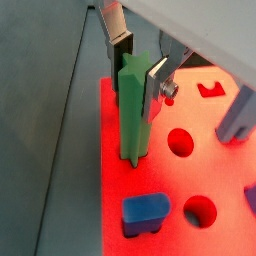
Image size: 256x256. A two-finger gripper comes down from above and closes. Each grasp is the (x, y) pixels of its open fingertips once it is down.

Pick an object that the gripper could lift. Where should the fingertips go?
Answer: [[140, 192], [145, 250]]

